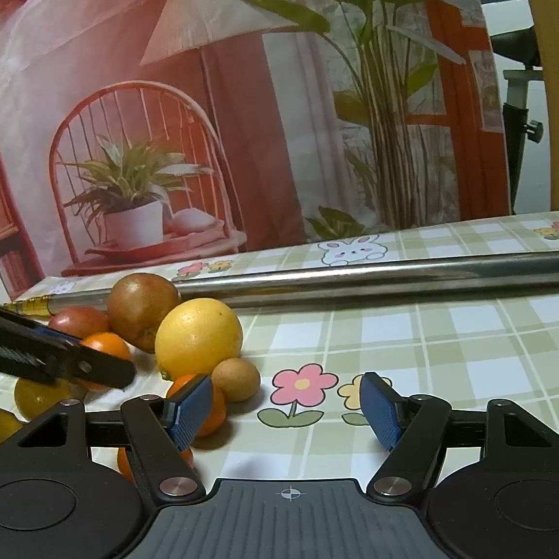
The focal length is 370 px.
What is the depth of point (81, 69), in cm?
53.0
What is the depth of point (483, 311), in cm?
23.5
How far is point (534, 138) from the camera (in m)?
0.646
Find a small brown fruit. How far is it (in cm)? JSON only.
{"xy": [142, 299], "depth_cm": 26.0}
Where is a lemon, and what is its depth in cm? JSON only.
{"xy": [201, 333], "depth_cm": 21.7}
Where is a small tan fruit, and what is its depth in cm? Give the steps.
Location: (236, 376)
Edges: (223, 361), (251, 397)
Size in pixels = √((251 - 223)² + (397 - 361)²) = 46 px
True size ≈ 2.7 cm
Depth = focal length × true size / size in pixels = 370 × 2.7 / 46 = 21.7 cm
